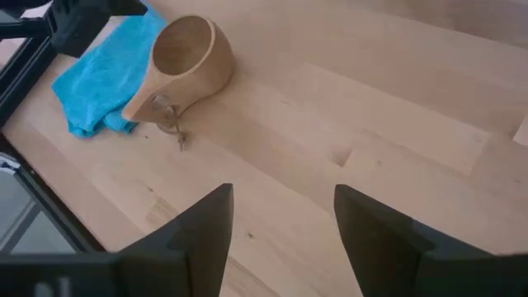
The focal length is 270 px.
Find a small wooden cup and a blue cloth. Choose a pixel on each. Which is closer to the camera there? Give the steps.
Small wooden cup: pixel (178, 52), depth ~ 35.3 cm
Blue cloth: pixel (96, 87), depth ~ 42.7 cm
Comparison: 35.3 < 42.7
Closer to the camera: small wooden cup
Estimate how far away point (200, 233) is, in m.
0.064
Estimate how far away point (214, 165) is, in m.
0.325
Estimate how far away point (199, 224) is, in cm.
6.8
